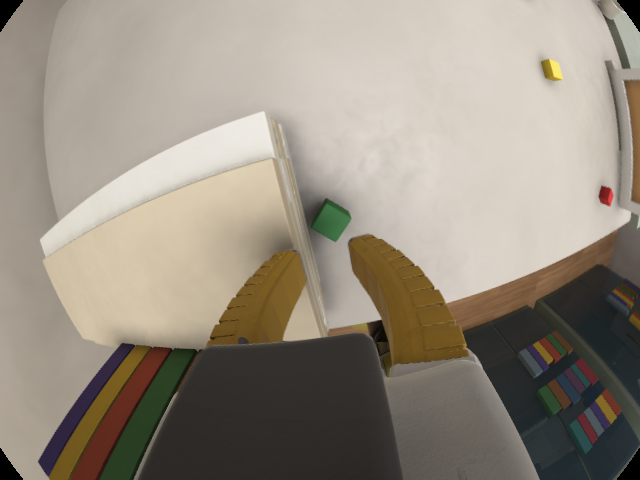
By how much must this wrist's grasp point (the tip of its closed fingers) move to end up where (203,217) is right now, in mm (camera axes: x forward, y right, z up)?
(8, -103, 35)

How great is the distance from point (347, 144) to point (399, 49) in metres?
0.150

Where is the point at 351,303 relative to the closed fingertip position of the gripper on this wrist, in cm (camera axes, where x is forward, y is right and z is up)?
(16.0, 4.1, -7.7)

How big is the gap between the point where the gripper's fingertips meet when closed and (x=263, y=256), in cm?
5.5

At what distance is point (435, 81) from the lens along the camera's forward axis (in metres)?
0.217

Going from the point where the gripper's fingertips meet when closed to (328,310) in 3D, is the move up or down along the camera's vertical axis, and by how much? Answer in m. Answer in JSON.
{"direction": "down", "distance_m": 0.089}

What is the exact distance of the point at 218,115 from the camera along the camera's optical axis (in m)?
0.240

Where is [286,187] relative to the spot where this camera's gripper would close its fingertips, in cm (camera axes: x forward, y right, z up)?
(2.6, -3.4, 6.2)

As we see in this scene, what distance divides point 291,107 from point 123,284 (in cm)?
29.8

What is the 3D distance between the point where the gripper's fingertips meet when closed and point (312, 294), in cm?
6.5

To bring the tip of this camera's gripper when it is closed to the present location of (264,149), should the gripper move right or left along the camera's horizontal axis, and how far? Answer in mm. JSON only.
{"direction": "left", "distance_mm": 49}

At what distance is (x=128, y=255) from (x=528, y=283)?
6.651 feet

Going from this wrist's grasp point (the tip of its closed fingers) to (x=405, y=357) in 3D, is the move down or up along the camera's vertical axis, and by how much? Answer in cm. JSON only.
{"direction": "down", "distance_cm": 1.9}

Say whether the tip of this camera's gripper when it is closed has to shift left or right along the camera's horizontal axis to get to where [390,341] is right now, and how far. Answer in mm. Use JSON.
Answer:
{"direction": "right", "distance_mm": 24}

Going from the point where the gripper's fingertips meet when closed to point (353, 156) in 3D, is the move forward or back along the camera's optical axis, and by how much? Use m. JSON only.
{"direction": "forward", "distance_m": 0.089}

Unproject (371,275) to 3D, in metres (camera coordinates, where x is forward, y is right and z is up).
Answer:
(0.119, 0.027, -0.019)

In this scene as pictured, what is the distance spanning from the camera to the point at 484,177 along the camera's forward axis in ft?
0.844

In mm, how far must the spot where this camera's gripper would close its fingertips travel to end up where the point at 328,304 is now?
179

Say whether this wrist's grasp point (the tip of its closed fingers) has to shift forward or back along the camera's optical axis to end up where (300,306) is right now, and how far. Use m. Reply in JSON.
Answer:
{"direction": "forward", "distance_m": 0.035}

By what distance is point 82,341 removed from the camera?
0.456 m
